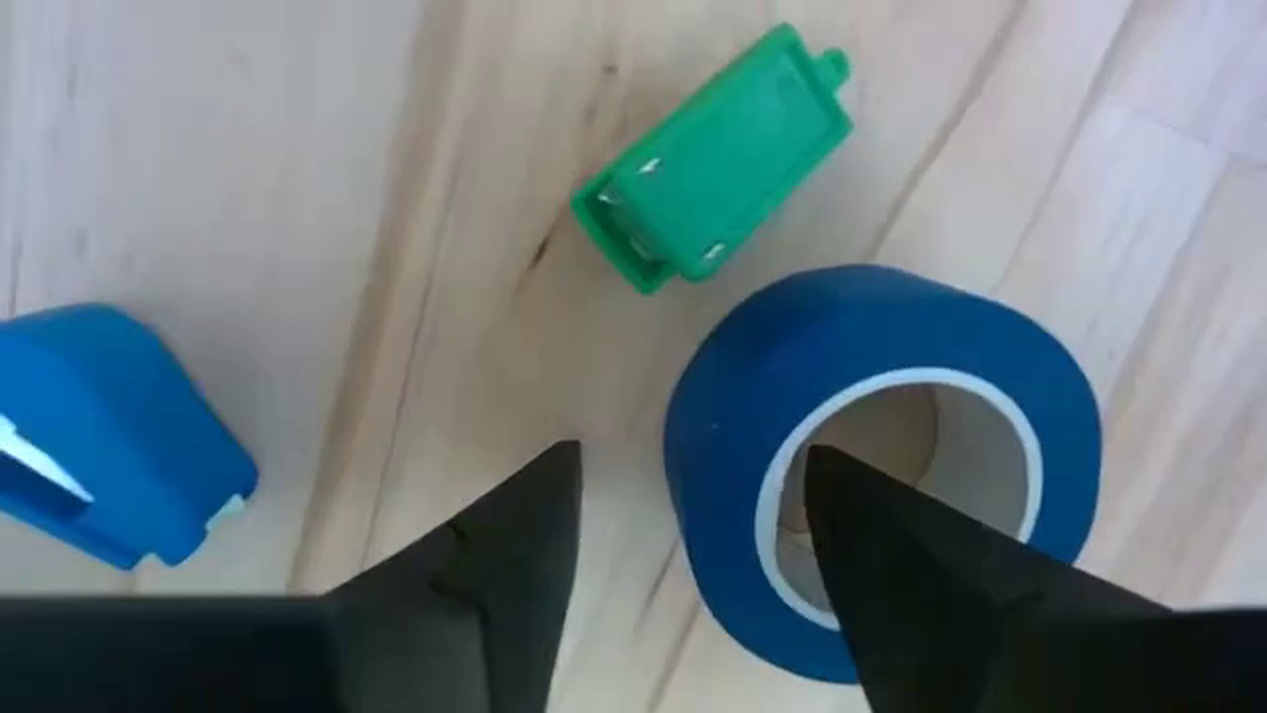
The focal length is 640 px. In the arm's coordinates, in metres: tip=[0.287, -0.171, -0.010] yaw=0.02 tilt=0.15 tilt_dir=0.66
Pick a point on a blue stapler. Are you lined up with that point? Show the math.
Blue stapler: at (125, 464)
Spot straight below the gripper: (695, 469)
Error right in the image ≈ -0.080 m
Error up in the image ≈ 0.012 m
Image right, in the arm's axes = (cos(yaw), sin(yaw)) = (cos(0.02), sin(0.02)) = (1.000, 0.020)
Image up, in the arm's axes = (-sin(yaw), cos(yaw)) = (-0.020, 1.000)
Move = error right × image right + error up × image up = -0.080 × (1.000, 0.020) + 0.012 × (-0.020, 1.000) = (-0.080, 0.010) m
New position = tip + move = (0.287, -0.171) + (-0.080, 0.010) = (0.207, -0.161) m
Distance to move = √((-0.080)² + 0.010²) = 0.081 m
Lined up (within 0.02 m)? 0.081 ≥ 0.02, so no
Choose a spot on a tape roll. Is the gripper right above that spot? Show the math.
Tape roll: at (856, 329)
Spot straight below the gripper: (695, 469)
Error right in the image ≈ 0.014 m
Error up in the image ≈ 0.030 m
Image right, in the arm's axes = (cos(yaw), sin(yaw)) = (cos(0.02), sin(0.02)) = (1.000, 0.020)
Image up, in the arm's axes = (-sin(yaw), cos(yaw)) = (-0.020, 1.000)
Move = error right × image right + error up × image up = 0.014 × (1.000, 0.020) + 0.030 × (-0.020, 1.000) = (0.013, 0.030) m
New position = tip + move = (0.287, -0.171) + (0.013, 0.030) = (0.300, -0.141) m
Distance to move = √(0.013² + 0.030²) = 0.033 m
Lined up (within 0.02 m)? 0.033 ≥ 0.02, so no
